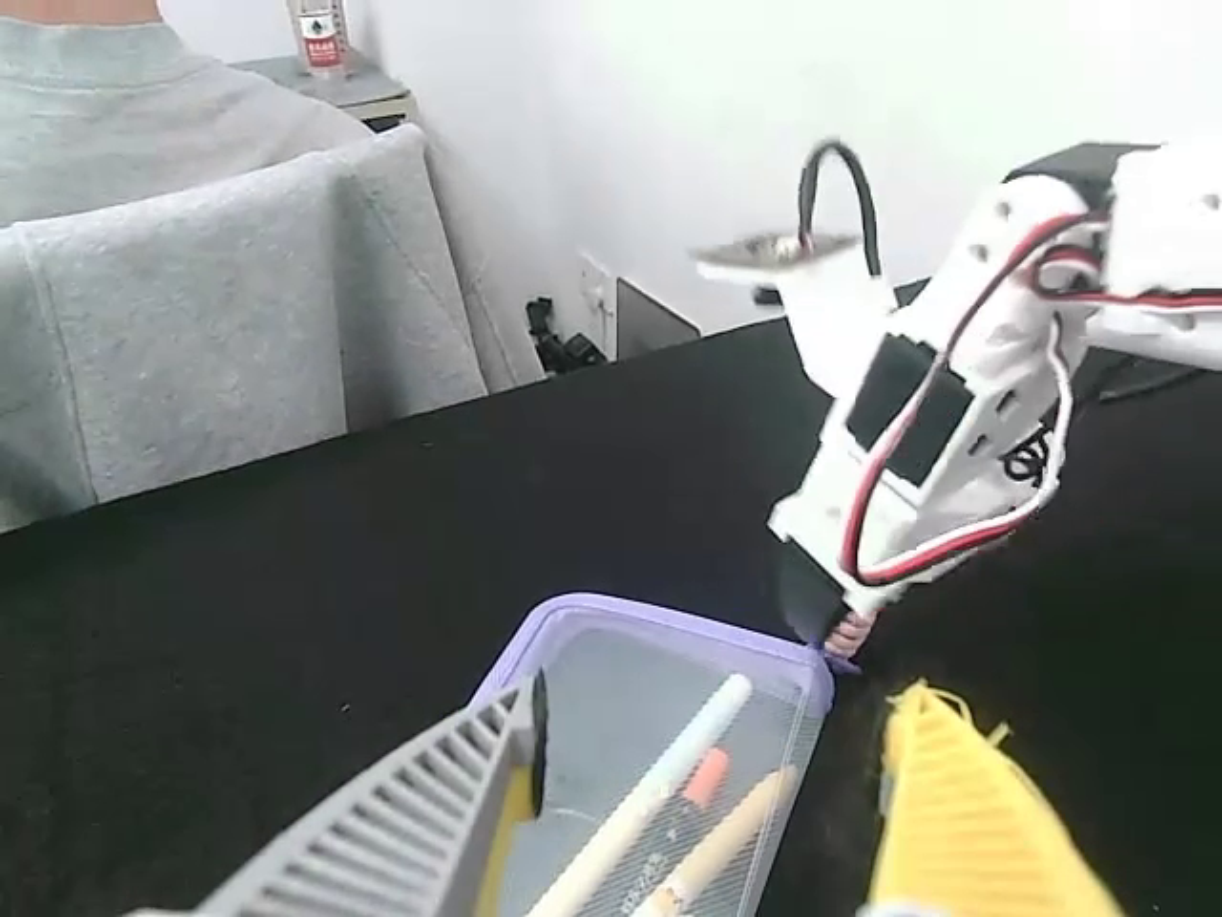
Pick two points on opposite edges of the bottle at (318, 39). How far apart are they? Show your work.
Physical span ≈ 9.8 cm
Endpoints: (296, 39), (348, 39)
Span in pixels = 348 - 296 = 52 px
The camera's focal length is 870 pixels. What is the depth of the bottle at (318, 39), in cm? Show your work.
Distance = focal length × physical span / span in pixels = 870 × 9.8 / 52 = 164.0 cm
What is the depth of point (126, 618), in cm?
39.9
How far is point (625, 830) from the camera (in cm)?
30.4
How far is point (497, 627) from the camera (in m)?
0.38
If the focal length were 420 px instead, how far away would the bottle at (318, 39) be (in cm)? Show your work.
Distance = focal length × physical span / span in pixels = 420 × 9.8 / 52 = 79.2 cm
